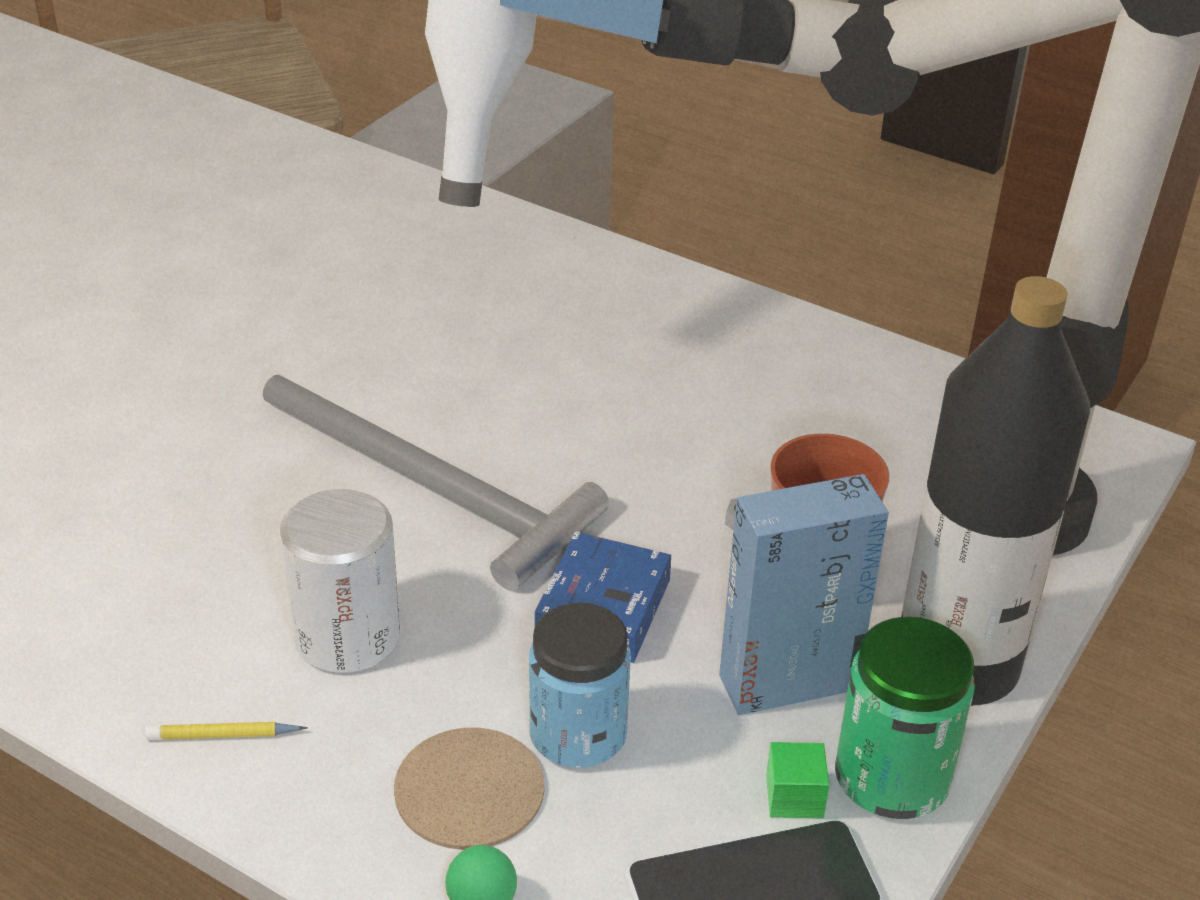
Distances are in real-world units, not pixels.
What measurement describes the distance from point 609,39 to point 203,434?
9.205 feet

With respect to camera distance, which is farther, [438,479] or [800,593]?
[438,479]

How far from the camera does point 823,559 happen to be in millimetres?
1068

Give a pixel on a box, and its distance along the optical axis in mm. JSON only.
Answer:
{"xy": [610, 582], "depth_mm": 1200}

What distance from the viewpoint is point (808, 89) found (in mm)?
3808

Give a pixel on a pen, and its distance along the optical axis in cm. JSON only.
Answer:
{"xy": [218, 730], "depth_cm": 111.1}

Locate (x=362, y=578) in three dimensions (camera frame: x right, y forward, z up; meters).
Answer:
(-0.156, 1.110, -0.084)

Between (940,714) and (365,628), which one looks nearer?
(940,714)

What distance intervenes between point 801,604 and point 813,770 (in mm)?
105

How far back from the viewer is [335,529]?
1114 mm

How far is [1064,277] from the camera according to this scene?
114.4 centimetres

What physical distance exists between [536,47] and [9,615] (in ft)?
9.663

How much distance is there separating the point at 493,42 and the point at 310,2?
310.8 cm

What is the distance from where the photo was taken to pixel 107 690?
3.764 feet

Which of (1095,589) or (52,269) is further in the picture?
(52,269)

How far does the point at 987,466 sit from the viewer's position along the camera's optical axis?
102.6 centimetres

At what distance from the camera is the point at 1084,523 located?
1.261 meters

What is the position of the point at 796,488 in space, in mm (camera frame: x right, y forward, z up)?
(124, 1073, -24)

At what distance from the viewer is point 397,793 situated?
1.080m
